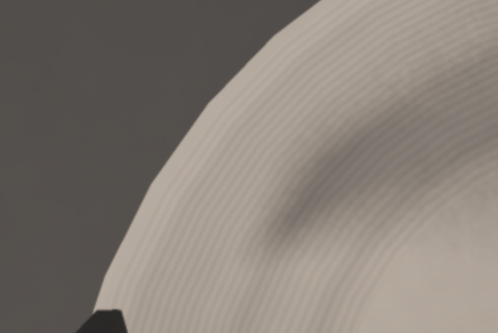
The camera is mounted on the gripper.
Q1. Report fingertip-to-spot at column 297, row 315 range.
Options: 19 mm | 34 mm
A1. 34 mm

